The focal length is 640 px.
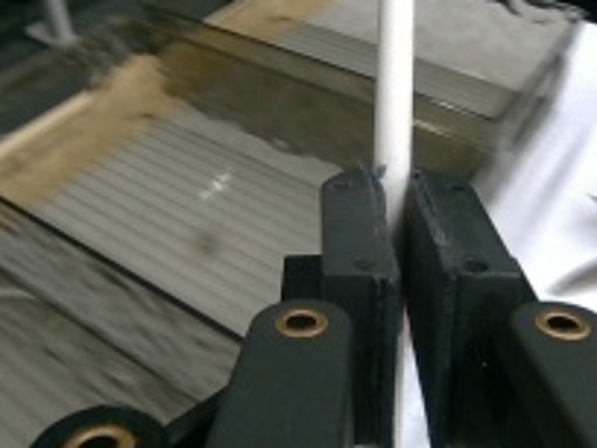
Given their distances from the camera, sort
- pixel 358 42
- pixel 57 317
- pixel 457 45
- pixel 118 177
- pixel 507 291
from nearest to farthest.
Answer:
1. pixel 507 291
2. pixel 57 317
3. pixel 118 177
4. pixel 457 45
5. pixel 358 42

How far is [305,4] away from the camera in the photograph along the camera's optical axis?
1.726ft

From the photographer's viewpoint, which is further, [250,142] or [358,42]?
[358,42]

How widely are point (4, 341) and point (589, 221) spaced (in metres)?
0.326

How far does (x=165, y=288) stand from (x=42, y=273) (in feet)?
0.201

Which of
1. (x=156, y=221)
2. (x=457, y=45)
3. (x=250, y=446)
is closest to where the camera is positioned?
(x=250, y=446)

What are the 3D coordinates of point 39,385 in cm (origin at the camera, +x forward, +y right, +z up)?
(30.6, -12.0, -7.4)

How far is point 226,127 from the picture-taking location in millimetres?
418

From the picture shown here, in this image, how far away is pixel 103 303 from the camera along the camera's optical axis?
293mm

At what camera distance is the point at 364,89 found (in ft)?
1.115

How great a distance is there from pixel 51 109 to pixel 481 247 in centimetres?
36.4

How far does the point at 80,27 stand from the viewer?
75.18 inches

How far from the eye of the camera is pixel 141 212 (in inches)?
15.23

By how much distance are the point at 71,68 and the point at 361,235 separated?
14.04 inches

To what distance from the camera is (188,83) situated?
0.420 metres

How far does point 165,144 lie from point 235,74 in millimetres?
79

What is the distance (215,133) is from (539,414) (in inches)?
15.08

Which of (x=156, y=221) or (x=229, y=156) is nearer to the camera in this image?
(x=156, y=221)

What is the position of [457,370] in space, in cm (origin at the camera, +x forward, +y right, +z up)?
(7.9, 2.0, -1.8)

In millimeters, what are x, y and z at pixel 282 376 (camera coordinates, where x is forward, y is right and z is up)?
(63, -1, -15)

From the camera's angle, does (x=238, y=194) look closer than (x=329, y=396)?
No

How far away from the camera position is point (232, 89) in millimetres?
393

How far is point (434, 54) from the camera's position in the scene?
48.4cm
